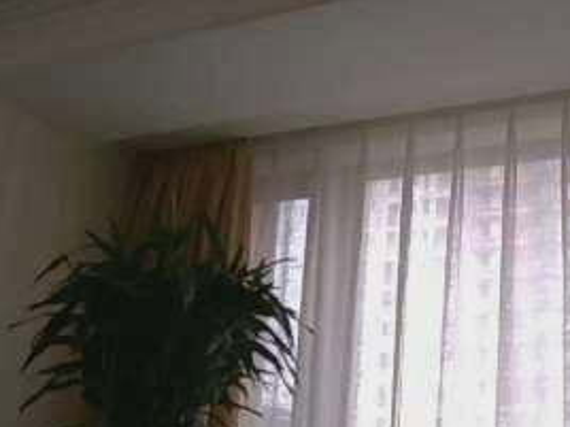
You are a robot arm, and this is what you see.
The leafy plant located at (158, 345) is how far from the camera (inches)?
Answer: about 86 in
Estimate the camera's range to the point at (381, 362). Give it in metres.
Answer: about 2.70 m
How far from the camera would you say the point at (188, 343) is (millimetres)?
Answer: about 2198 mm
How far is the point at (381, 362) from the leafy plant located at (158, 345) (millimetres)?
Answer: about 838 mm
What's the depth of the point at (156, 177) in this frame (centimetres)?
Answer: about 330 cm
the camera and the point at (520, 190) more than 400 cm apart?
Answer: no
